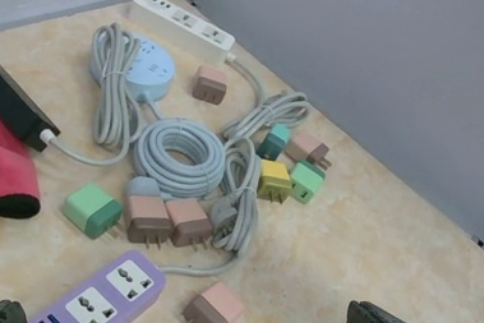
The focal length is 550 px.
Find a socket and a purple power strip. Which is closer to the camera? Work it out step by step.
Socket: pixel (180, 27), depth ≈ 80.1 cm
Purple power strip: pixel (109, 300), depth ≈ 48.2 cm
Compare the depths: 48.2 < 80.1
Answer: purple power strip
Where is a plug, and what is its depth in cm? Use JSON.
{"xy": [213, 308], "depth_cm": 52.1}
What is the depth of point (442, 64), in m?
0.775
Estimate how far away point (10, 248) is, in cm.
51.4
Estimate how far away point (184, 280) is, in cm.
56.3
